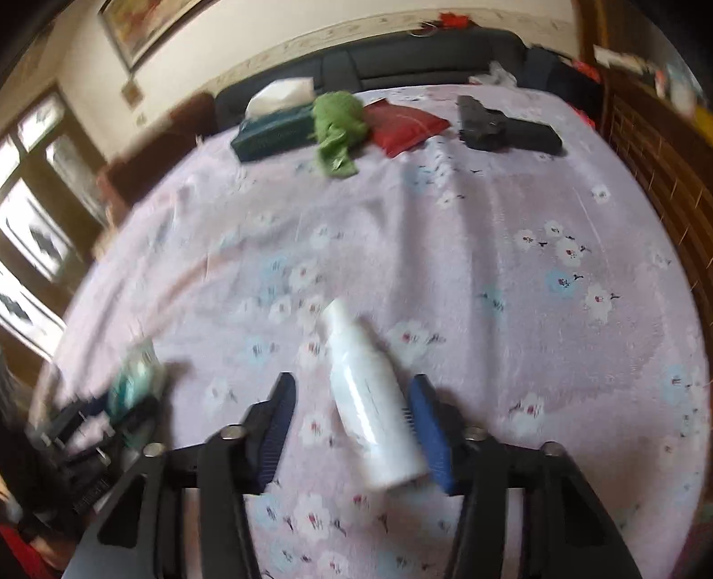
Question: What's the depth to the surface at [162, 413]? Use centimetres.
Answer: Roughly 15.9 centimetres

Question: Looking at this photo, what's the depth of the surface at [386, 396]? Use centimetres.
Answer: Roughly 11.4 centimetres

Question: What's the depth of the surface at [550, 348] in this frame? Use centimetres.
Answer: Roughly 12.0 centimetres

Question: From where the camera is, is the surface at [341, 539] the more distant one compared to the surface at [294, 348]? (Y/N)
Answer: N

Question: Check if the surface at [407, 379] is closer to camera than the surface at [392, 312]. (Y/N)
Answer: Y

